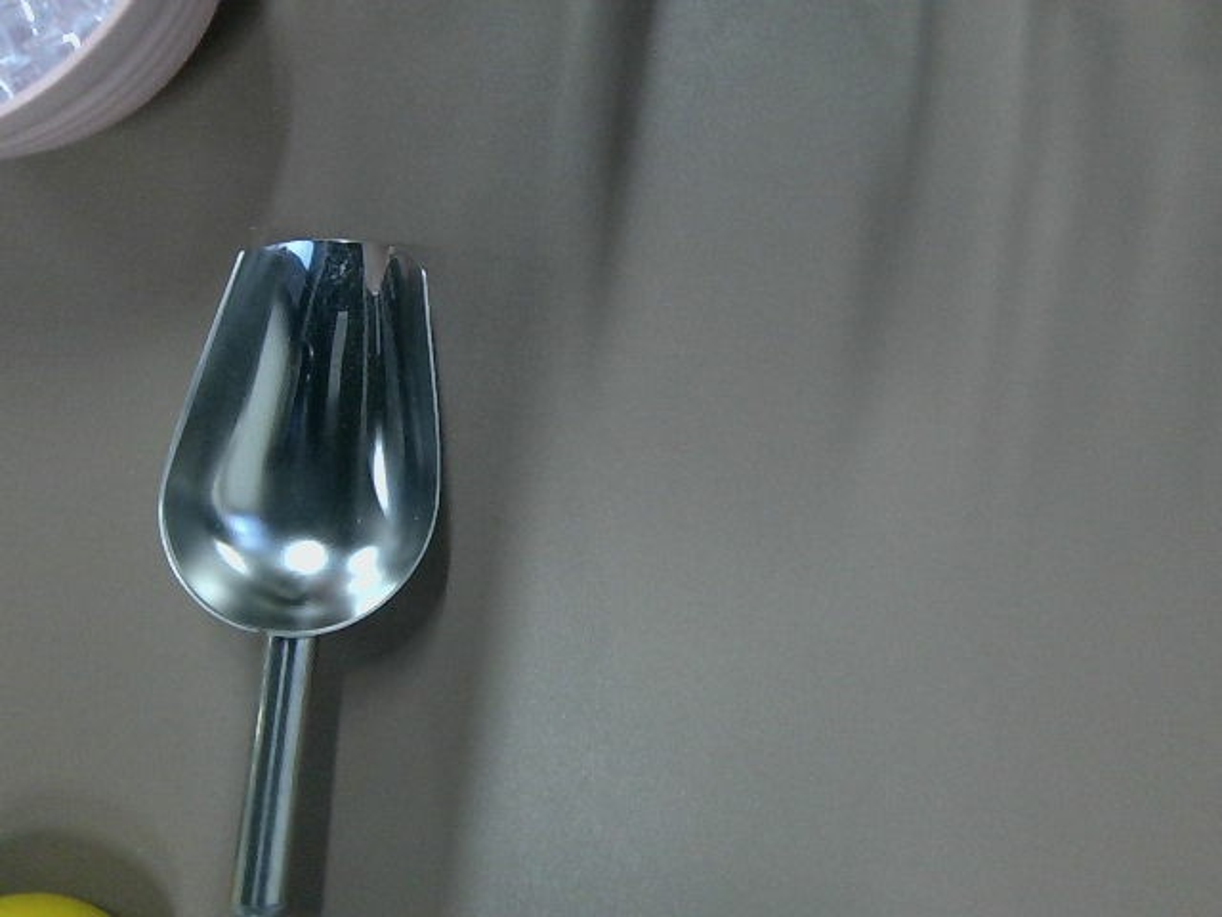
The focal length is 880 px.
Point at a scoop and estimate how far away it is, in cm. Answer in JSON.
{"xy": [302, 469], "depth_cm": 32.4}
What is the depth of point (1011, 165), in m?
0.340
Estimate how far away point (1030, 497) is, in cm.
34.6
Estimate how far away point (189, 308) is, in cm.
34.7
